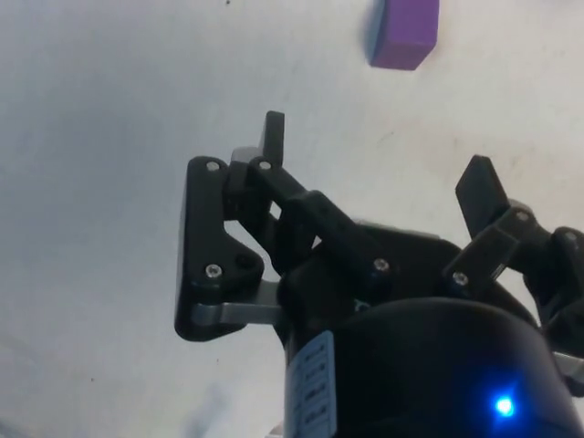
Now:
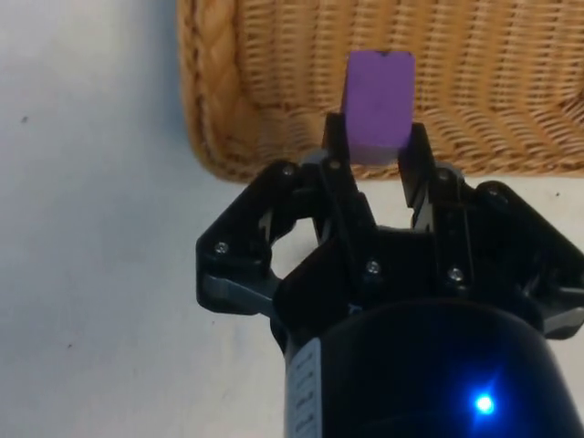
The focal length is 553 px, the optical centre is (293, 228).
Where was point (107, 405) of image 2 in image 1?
[230, 92]
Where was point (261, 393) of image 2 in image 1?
[418, 127]
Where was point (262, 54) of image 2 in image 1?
out of view
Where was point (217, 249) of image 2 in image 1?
moved
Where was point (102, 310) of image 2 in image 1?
out of view
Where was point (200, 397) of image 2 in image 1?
[344, 112]
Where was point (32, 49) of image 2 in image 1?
out of view
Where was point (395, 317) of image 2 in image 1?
on the gripper
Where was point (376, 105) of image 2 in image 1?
out of view
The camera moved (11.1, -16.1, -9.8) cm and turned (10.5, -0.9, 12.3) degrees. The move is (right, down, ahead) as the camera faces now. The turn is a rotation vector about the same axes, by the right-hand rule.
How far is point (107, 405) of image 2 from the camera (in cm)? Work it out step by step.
Same point in image 1: (230, 92)
Lens distortion: small
With the camera's turn undone = (230, 92) rotated by (-10.5, 0.9, -12.3) degrees = (224, 210)
Disparity in y = 210 − 405 = -195 px
Pixels from centre = 210 − 228 = -18 px
Depth = (focal length × move down − pixels from centre × move ahead) ÷ disparity = (553 × (-16.1) − (-18) × (-9.8)) ÷ (-195) = (-8903.3 − 176.4) ÷ (-195) = -9079.7 ÷ (-195) = 46.6 cm
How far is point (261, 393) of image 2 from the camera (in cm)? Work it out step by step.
Same point in image 1: (418, 127)
Lens distortion: small
With the camera's turn undone = (418, 127) rotated by (-10.5, 0.9, -12.3) degrees = (411, 204)
Disparity in y = 204 − 393 = -189 px
Pixels from centre = 204 − 228 = -24 px
Depth = (focal length × move down − pixels from centre × move ahead) ÷ disparity = (553 × (-16.1) − (-24) × (-9.8)) ÷ (-189) = (-8903.3 − 235.2) ÷ (-189) = -9138.5 ÷ (-189) = 48.4 cm
